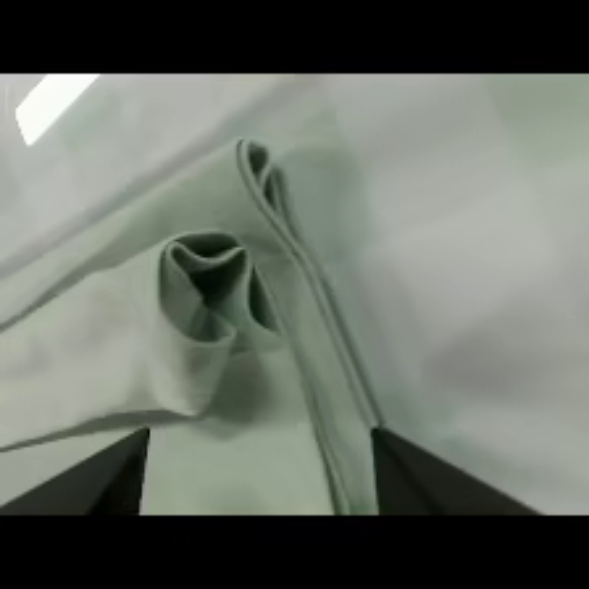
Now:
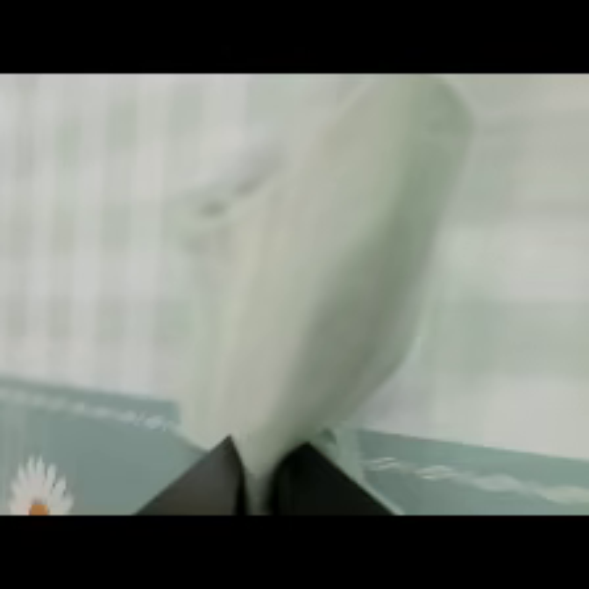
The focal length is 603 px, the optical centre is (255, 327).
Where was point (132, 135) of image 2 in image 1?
out of view
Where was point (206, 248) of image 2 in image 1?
out of view
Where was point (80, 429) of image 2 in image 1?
out of view
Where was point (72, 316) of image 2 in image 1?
out of view
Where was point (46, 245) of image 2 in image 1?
out of view
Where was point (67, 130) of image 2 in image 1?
out of view
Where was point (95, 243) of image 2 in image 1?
out of view
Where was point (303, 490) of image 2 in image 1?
on the gripper
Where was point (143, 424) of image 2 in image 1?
out of view
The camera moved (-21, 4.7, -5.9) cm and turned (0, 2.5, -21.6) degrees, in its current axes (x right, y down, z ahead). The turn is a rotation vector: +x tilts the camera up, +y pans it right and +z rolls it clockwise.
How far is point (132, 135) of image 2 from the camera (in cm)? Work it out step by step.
Match in image 1: out of view, so can't triangulate
Estimated depth ≈ 50.8 cm
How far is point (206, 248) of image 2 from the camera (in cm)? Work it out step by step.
Match in image 1: out of view, so can't triangulate
Estimated depth ≈ 44.7 cm
